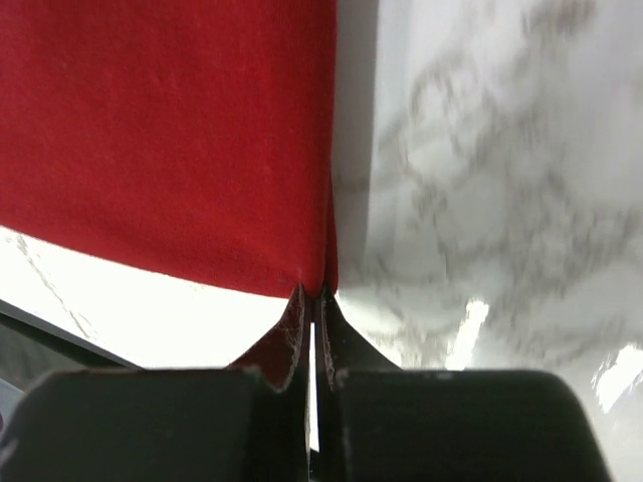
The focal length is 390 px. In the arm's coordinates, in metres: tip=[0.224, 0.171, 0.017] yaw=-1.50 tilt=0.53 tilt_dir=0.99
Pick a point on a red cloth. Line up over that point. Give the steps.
Red cloth: at (166, 123)
Going straight down, the gripper lands at: (323, 283)
Gap right in the image ≈ -0.056 m
Gap up in the image ≈ 0.060 m
Image right, in the arm's axes = (cos(yaw), sin(yaw)) = (cos(-1.50), sin(-1.50)) = (0.071, -0.997)
Image up, in the arm's axes = (-sin(yaw), cos(yaw)) = (0.997, 0.071)
Move = gap right × image right + gap up × image up = -0.056 × (0.071, -0.997) + 0.060 × (0.997, 0.071) = (0.056, 0.060) m
Target = tip + move = (0.224, 0.171) + (0.056, 0.060) = (0.280, 0.231) m
Distance to move = √(0.056² + 0.060²) = 0.082 m
Lined up before the move (within 0.02 m)? 0.082 ≥ 0.02, so no
